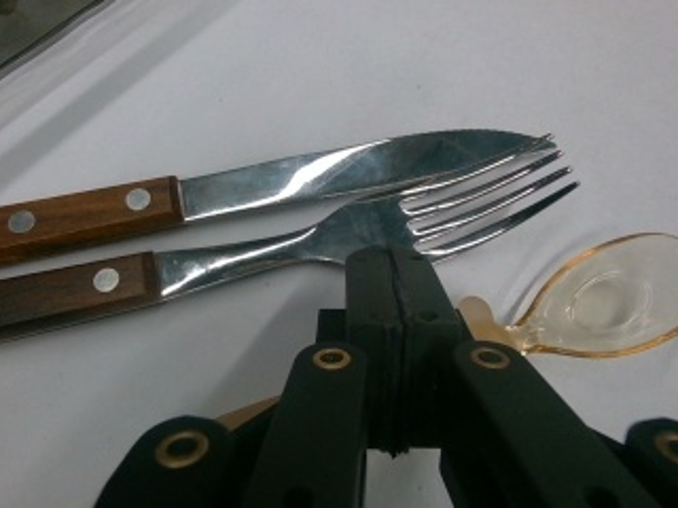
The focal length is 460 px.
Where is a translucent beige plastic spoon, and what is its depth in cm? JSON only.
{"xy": [630, 293], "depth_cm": 12.3}
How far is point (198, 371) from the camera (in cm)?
11.0
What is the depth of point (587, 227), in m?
0.130
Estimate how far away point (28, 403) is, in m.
0.106
